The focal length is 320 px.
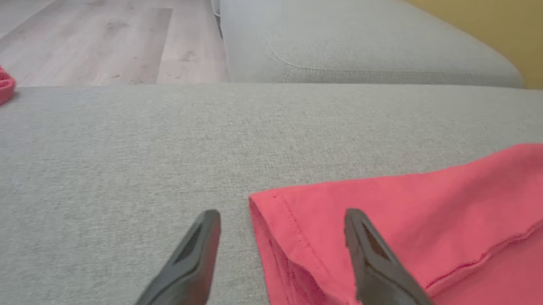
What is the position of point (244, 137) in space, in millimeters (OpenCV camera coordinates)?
(-22, -11, 258)

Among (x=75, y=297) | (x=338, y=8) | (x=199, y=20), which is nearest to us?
(x=75, y=297)

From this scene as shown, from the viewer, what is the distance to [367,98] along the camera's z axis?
1.140 ft

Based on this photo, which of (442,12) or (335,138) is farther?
(442,12)

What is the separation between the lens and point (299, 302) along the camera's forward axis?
138mm

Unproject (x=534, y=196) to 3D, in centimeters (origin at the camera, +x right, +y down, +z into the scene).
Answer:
(17.5, 2.9, 20.0)

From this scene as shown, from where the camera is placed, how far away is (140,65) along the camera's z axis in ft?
4.336

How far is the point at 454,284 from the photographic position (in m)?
0.154

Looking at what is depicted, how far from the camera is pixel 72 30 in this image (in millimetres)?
1617

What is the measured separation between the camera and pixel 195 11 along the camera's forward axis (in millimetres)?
2105

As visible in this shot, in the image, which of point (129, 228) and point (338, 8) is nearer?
point (129, 228)

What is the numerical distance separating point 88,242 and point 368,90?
1.042 feet

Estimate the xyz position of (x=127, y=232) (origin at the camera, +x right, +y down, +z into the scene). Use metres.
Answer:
(-0.080, 0.044, 0.173)

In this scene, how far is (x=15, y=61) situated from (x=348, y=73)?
1.343 meters

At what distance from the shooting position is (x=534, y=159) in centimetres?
22.0

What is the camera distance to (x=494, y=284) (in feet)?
0.509

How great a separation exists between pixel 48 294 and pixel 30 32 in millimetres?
1857

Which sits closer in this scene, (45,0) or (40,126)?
(40,126)

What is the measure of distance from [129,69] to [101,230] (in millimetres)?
1259

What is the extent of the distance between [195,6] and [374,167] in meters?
2.243

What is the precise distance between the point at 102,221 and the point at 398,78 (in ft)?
1.742

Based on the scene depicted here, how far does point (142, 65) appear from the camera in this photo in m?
1.324

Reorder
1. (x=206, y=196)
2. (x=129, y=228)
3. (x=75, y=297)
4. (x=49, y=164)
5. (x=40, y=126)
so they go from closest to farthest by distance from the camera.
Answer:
(x=75, y=297), (x=129, y=228), (x=206, y=196), (x=49, y=164), (x=40, y=126)
